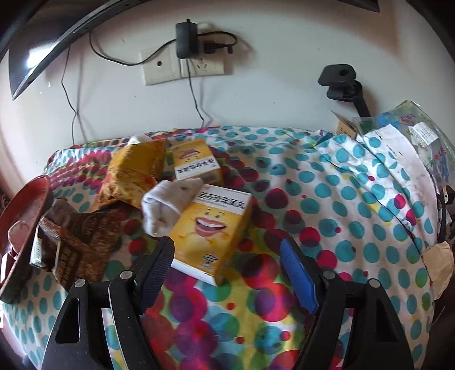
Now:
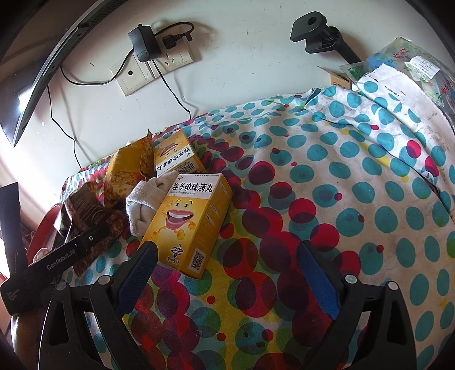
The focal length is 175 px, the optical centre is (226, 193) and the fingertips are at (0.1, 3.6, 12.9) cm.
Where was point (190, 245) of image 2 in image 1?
[224, 254]
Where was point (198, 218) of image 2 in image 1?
[231, 230]
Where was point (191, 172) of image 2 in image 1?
[212, 183]
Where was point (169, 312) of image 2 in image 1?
[184, 317]
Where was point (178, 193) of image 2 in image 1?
[207, 202]
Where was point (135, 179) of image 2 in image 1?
[143, 180]
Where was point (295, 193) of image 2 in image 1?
[304, 221]
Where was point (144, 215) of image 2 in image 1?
[165, 217]
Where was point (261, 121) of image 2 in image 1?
[276, 150]
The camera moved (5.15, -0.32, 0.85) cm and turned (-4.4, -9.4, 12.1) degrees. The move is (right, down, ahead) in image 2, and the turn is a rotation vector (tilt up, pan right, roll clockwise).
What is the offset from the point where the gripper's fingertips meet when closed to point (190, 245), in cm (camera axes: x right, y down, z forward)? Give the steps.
Match in image 1: (224, 254)
Lens distortion: small
Corrected for the turn = (224, 254) rotated by (4.4, 9.4, -12.1) degrees = (264, 236)
Shift in x = 264 - 190 = 74 px
Pixels from centre = 264 - 226 = 38 px
Depth = (focal length * move right - pixels from centre * move ahead) / shift = (175 * 5.15 - 38 * 0.85) / 74 = (901.25 - 32.3) / 74 = 868.95 / 74 = 11.7 cm
Right of the camera ~ -2.5 cm
Down from the camera ~ 3.6 cm
From the fingertips = (right, down, depth) - fingertips = (-2.5, 3.6, 11.7) - (0.1, 3.6, 12.9) = (-2.6, 0.0, -1.2) cm
If I closed now, would that point be between the fingertips? maybe
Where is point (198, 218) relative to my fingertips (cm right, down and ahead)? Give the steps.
Match in image 1: (231, 230)
Lens distortion: small
Corrected for the turn = (231, 230) rotated by (4.4, 9.4, -12.1) degrees = (266, 212)
Shift in x = 266 - 198 = 68 px
Pixels from centre = 266 - 226 = 40 px
Depth = (focal length * move right - pixels from centre * move ahead) / shift = (175 * 5.15 - 40 * 0.85) / 68 = (901.25 - 34) / 68 = 867.25 / 68 = 12.8 cm
Right of the camera = (x - centre x) * depth / focal length = (198 - 226) * 12.8 / 175 = -2.0 cm
Down from the camera = (y - centre y) * depth / focal length = (218 - 193) * 12.8 / 175 = 1.8 cm
From the fingertips = (right, down, depth) - fingertips = (-2.0, 1.8, 12.8) - (0.1, 3.6, 12.9) = (-2.1, -1.8, -0.1) cm
If I closed now, would that point be between the fingertips? maybe
